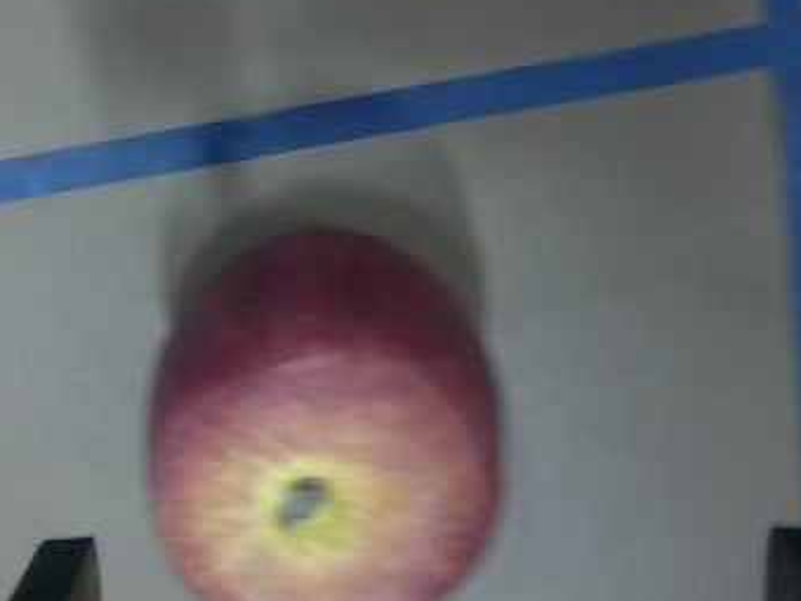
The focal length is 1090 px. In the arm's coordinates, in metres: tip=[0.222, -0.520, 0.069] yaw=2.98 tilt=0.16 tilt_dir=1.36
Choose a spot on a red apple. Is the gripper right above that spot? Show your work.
Red apple: at (326, 477)
Spot straight below the gripper: (411, 419)
Gap right in the picture ≈ -0.016 m
Gap up in the picture ≈ -0.010 m
Picture right, in the arm's axes = (cos(yaw), sin(yaw)) = (cos(2.98), sin(2.98)) = (-0.987, 0.161)
Picture up, in the arm's axes = (-sin(yaw), cos(yaw)) = (-0.161, -0.987)
Move = gap right × picture right + gap up × picture up = -0.016 × (-0.987, 0.161) + (-0.010) × (-0.161, -0.987) = (0.017, 0.007) m
Goal = tip + move = (0.222, -0.520) + (0.017, 0.007) = (0.239, -0.513) m
Length of the move = √(0.017² + 0.007²) = 0.018 m
Lined up (within 0.02 m)? 0.018 < 0.02, so yes
